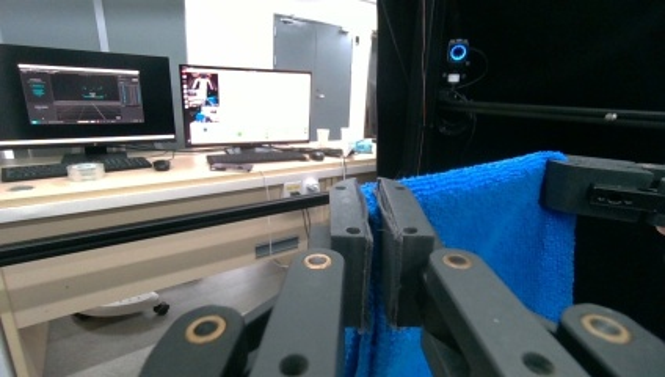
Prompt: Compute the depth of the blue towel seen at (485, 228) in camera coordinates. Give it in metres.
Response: 0.158 m.

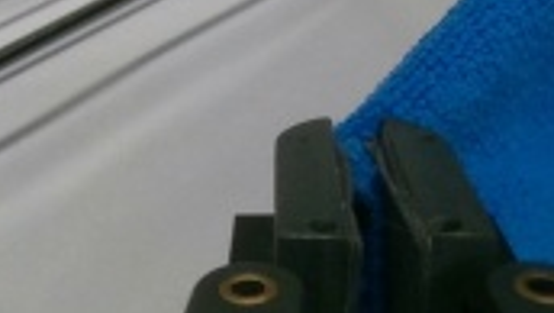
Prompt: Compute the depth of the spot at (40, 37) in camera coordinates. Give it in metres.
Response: 0.212 m.

